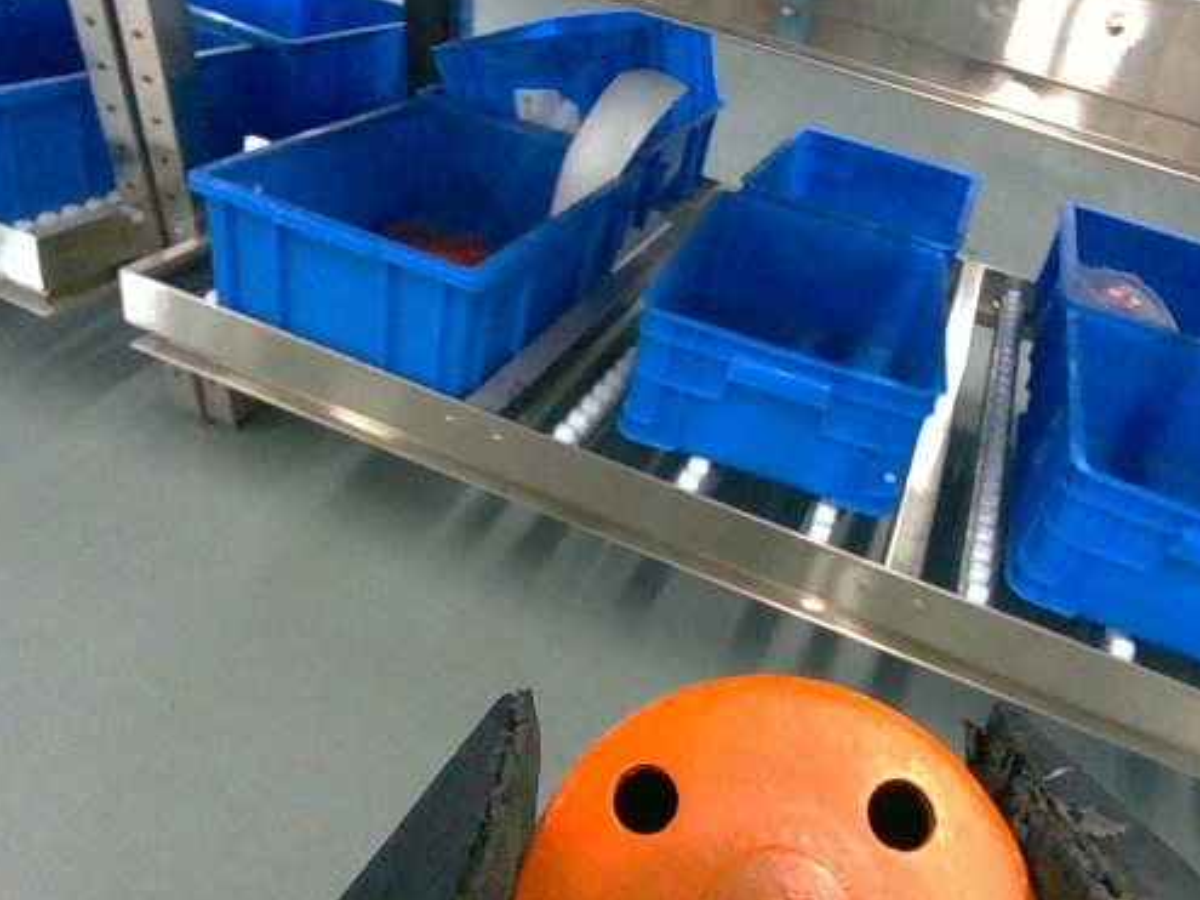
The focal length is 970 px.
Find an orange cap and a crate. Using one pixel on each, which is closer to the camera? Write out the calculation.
Orange cap: pixel (767, 855), depth ≈ 7.4 cm
Crate: pixel (415, 323), depth ≈ 102.7 cm
Compare the depths: 7.4 < 102.7
Closer to the camera: orange cap
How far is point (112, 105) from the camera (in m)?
1.154
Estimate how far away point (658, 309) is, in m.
1.043
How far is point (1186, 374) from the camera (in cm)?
123.1
